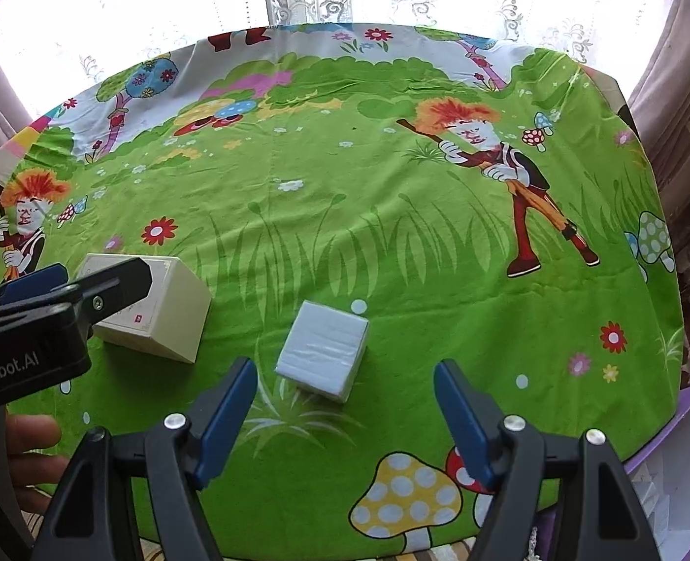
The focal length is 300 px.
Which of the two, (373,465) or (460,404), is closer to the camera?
(460,404)

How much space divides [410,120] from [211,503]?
0.387 meters

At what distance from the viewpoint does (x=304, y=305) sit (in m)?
0.148

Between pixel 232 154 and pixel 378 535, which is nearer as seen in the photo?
pixel 378 535

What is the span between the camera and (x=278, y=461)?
150 millimetres

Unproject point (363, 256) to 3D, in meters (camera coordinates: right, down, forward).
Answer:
(0.013, -0.017, 0.212)

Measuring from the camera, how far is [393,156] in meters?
0.266

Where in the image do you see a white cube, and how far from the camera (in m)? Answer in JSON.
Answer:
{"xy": [323, 349], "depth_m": 0.138}

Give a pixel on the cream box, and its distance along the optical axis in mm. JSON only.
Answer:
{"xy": [165, 314], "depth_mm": 145}

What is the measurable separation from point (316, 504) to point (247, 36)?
22.94 inches

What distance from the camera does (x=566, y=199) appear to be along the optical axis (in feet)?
0.799

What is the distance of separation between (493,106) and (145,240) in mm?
436

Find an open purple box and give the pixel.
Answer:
[677, 476]

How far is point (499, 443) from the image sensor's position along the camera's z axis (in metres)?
0.068

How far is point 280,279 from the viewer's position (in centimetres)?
20.5

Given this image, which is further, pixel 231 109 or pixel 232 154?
pixel 231 109

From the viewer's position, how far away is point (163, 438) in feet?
0.210

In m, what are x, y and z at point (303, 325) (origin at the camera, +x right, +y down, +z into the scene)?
(-0.020, 0.022, 0.144)

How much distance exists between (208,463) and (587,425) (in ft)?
0.751

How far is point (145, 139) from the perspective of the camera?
318mm
